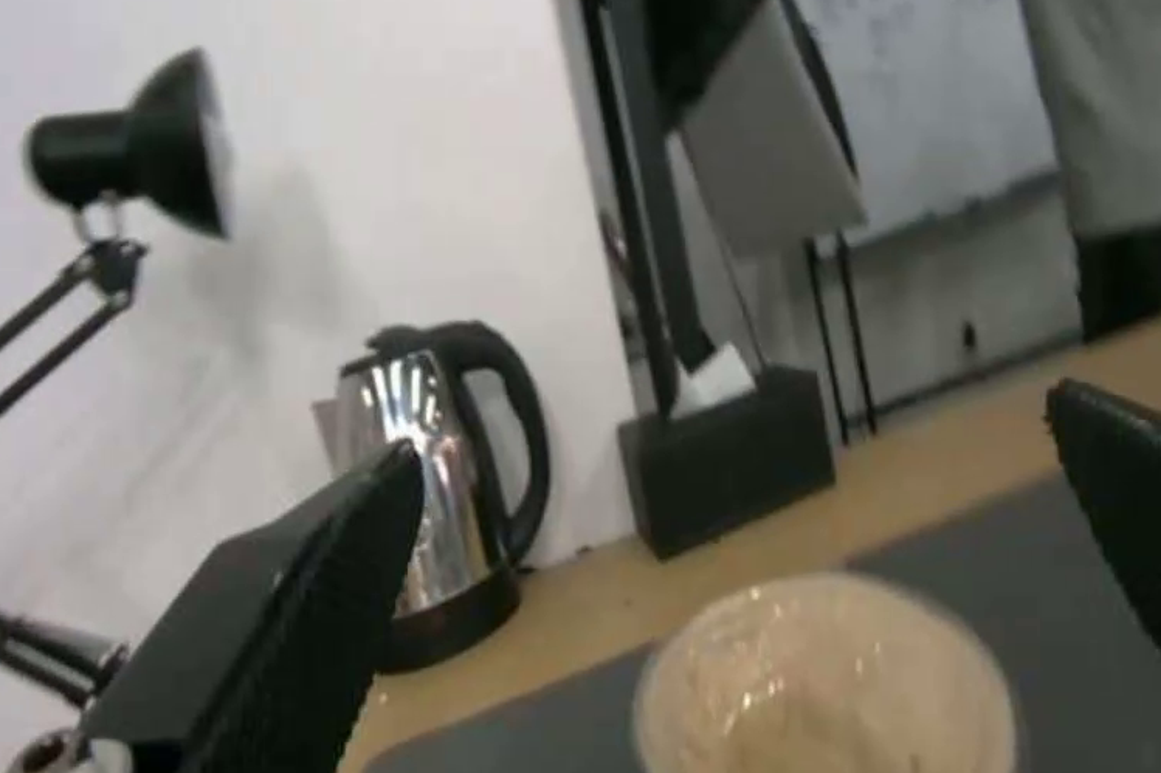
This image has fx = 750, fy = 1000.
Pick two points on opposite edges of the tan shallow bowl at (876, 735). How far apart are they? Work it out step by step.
True size ≈ 14.9 cm
Edges: (638, 748), (1017, 728)
Size in pixels = √((1017 - 638)² + (748 - 728)²) = 380 px
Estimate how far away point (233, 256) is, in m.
0.79
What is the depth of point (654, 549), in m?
0.74
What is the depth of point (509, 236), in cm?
82.0
